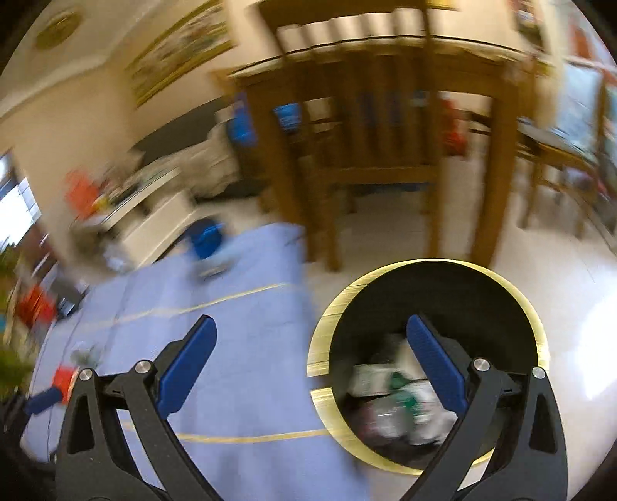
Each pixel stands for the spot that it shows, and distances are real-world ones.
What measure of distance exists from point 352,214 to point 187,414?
44.16 inches

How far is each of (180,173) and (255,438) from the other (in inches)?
76.96

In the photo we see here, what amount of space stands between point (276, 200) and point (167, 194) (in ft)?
3.402

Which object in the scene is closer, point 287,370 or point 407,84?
point 287,370

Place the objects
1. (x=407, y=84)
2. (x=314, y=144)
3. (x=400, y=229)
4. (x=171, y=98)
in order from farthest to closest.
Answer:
(x=171, y=98) → (x=400, y=229) → (x=314, y=144) → (x=407, y=84)

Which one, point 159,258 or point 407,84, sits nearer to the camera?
point 407,84

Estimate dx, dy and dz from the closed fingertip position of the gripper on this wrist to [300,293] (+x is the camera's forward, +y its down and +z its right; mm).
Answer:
(124, 12, -12)

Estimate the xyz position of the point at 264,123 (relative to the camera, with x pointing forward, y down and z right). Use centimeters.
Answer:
(62.4, -37.3, -13.9)

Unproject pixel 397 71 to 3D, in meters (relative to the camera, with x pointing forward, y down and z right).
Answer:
(0.390, -0.392, 0.191)

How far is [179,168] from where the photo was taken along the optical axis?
1.599m

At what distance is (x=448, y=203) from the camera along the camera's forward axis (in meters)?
1.082

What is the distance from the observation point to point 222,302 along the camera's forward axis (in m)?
0.246

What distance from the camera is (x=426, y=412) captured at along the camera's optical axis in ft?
0.726

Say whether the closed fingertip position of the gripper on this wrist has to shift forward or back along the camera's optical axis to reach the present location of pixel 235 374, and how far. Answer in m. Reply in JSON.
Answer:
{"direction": "forward", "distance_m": 0.045}

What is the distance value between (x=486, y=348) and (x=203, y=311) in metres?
0.358

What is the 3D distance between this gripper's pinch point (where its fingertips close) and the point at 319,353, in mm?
84

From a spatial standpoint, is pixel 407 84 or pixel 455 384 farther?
pixel 407 84

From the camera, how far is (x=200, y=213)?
1.642 m

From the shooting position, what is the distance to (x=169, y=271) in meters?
0.317

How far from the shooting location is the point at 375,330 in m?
0.315

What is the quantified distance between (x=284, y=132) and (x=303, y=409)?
728 mm

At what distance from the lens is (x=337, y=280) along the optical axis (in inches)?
34.03

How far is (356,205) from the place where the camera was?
48.47 inches

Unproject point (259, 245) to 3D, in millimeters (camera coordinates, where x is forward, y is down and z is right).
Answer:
(317, -4, -70)

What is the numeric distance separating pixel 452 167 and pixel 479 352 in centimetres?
156.2

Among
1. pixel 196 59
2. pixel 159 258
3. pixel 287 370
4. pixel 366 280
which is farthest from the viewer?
pixel 196 59

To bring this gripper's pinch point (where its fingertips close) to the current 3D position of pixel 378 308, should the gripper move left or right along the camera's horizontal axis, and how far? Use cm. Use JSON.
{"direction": "right", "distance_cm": 8.4}
